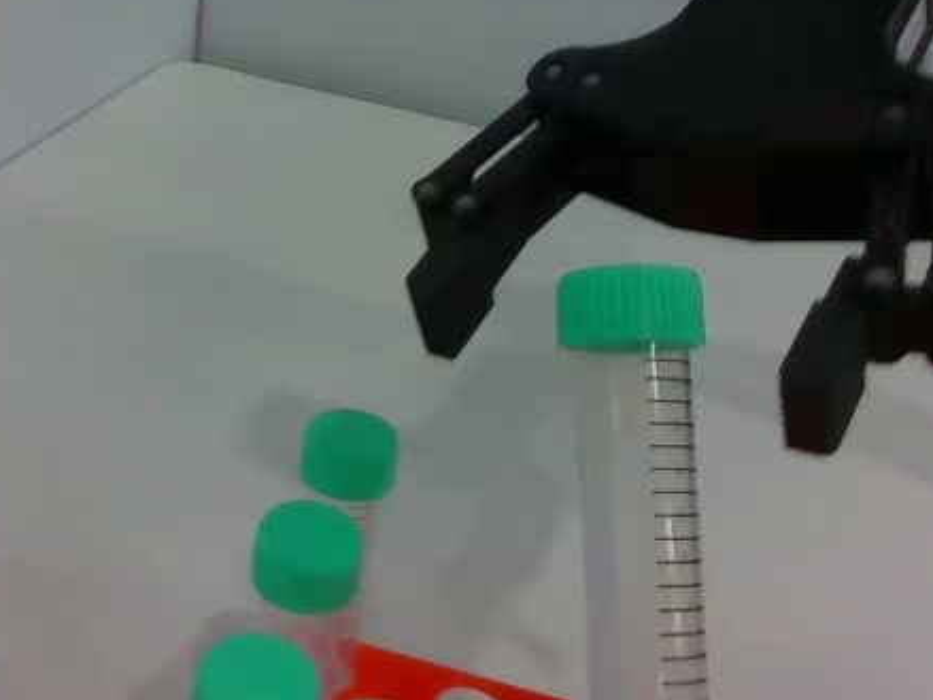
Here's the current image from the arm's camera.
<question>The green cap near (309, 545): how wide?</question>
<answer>20mm</answer>
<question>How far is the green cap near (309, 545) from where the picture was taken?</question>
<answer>240mm</answer>
